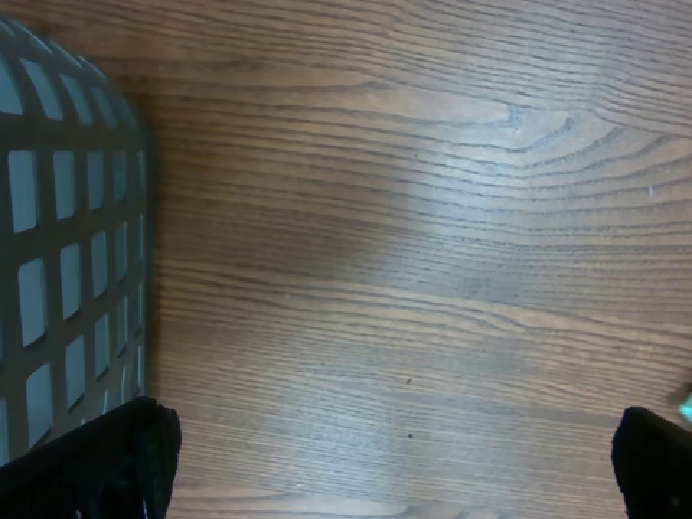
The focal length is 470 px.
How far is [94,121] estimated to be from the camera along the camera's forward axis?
203 mm

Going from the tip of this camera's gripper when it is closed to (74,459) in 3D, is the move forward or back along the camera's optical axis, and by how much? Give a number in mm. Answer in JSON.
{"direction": "back", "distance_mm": 21}

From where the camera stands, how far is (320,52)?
26.6cm

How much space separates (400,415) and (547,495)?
0.129 meters

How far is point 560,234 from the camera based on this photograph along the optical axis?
0.283 meters

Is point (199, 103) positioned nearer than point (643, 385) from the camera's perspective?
Yes

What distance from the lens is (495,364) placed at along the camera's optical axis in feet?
1.006

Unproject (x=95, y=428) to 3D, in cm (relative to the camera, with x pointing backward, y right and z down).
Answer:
(-8.1, -4.1, 2.8)

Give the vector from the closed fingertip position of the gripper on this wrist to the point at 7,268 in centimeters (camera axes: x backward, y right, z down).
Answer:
(-5.2, -10.7, -3.1)

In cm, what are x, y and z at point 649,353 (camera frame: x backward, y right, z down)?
(-29.9, 20.7, 6.5)

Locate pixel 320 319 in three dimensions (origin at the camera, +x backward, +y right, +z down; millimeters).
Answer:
(-305, -15, 38)

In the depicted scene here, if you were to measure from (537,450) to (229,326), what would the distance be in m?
0.230

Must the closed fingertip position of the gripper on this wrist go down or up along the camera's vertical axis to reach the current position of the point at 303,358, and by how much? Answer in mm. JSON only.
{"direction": "down", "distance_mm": 31}

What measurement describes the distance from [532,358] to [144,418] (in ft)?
0.885

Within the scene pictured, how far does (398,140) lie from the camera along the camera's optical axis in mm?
275

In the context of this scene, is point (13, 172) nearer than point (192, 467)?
Yes

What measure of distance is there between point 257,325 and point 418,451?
0.144 m

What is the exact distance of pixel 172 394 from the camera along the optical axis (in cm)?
32.4

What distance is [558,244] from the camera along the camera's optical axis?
285mm

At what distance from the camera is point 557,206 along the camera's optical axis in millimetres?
279

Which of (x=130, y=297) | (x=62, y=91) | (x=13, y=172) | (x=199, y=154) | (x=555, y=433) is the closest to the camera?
(x=13, y=172)

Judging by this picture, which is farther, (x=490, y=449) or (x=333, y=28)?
(x=490, y=449)

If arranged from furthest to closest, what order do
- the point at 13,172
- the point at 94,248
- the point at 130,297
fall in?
1. the point at 130,297
2. the point at 94,248
3. the point at 13,172

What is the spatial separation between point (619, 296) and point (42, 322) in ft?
1.007

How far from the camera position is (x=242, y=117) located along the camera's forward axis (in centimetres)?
27.8

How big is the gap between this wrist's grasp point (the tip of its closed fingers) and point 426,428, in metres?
0.246

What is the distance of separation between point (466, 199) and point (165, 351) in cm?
21.6
